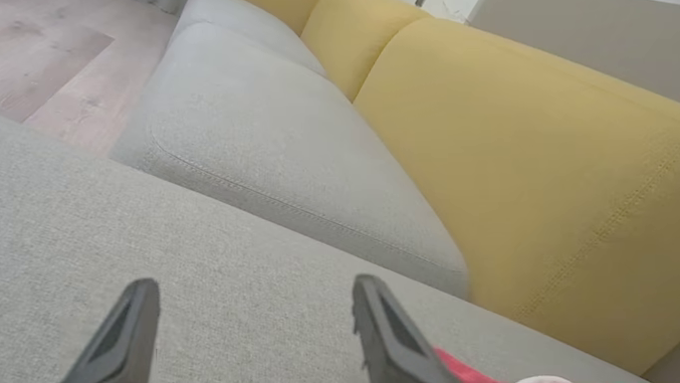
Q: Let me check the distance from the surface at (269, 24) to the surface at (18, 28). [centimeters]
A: roughly 102.3 centimeters
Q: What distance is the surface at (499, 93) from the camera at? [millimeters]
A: roughly 1041 millimeters
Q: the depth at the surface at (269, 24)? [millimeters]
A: roughly 2240 millimeters
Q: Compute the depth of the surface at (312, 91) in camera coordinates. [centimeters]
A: roughly 127.3 centimeters
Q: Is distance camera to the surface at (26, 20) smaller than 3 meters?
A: yes
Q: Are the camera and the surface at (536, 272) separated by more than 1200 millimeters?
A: no
